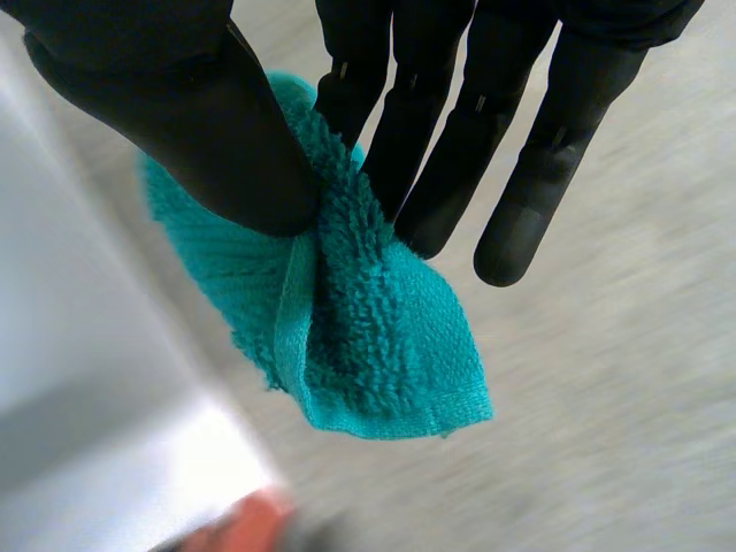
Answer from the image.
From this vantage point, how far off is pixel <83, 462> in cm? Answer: About 37.6 centimetres
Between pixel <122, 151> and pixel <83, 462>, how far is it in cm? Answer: About 40.5 centimetres
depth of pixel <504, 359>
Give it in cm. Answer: About 58.3 centimetres
